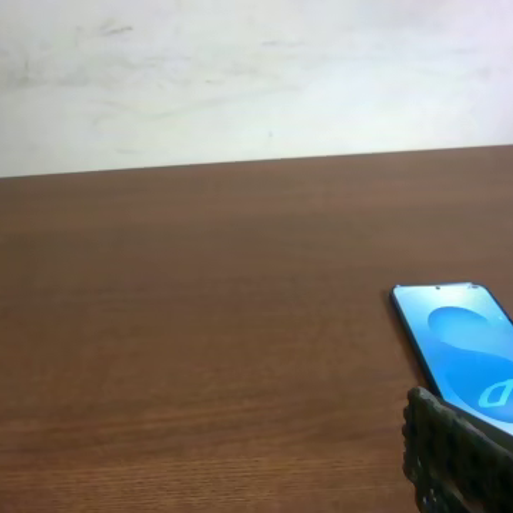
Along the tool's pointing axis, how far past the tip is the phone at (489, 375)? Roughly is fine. approximately 16 centimetres
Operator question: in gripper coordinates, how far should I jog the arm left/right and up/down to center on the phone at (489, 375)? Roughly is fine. right by 19 centimetres / down by 13 centimetres
